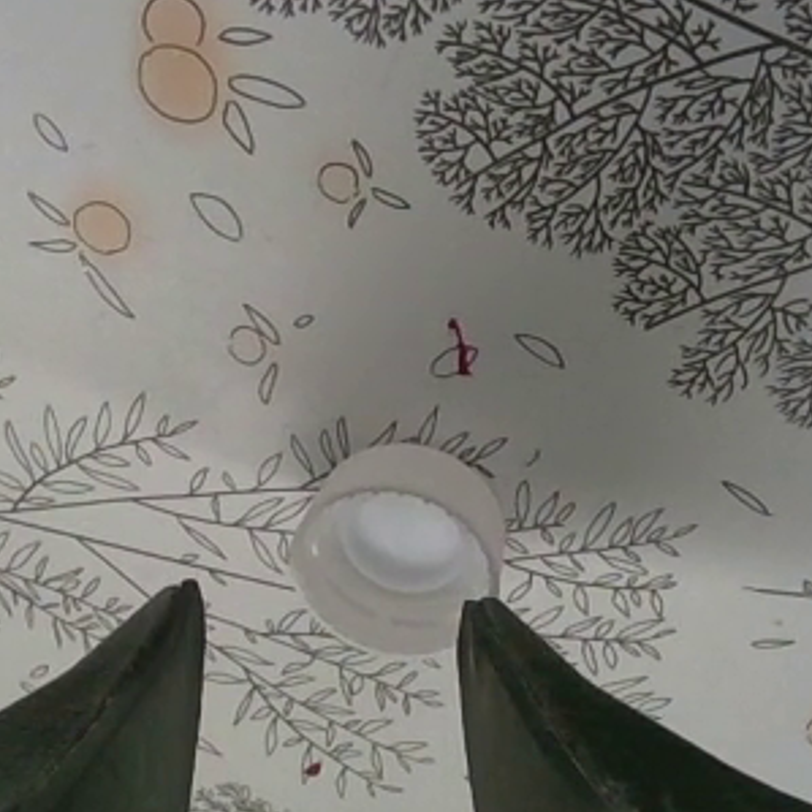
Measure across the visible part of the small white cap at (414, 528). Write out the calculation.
Actual size ≈ 3.2 cm
Edge pixels: (348, 640), (455, 460)
Apparent size = √((455 - 348)² + (640 - 460)²) = 209 px
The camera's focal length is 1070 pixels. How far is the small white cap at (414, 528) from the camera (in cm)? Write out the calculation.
Depth = focal length × actual size / apparent size = 1070 × 3.2 / 209 = 16.4 cm
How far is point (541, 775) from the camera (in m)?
0.086
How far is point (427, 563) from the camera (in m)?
0.158
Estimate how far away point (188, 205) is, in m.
0.148
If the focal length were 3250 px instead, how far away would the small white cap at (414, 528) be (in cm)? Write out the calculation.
Depth = focal length × actual size / apparent size = 3250 × 3.2 / 209 = 49.8 cm
